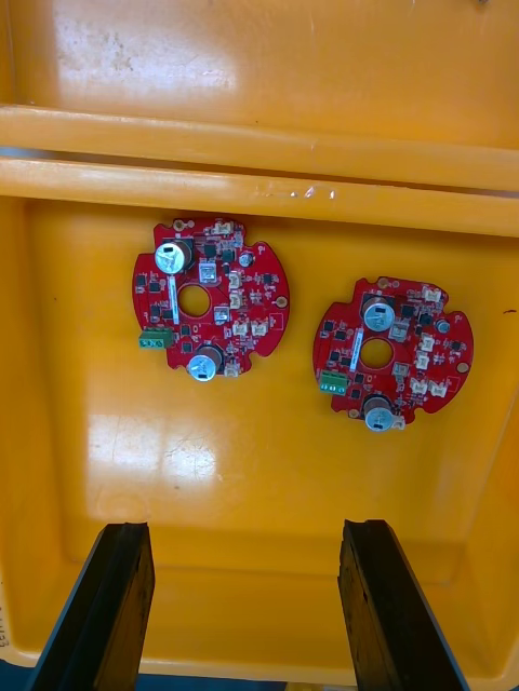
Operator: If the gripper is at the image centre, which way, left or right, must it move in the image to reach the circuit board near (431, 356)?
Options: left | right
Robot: right
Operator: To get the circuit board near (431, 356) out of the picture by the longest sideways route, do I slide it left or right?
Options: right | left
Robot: left
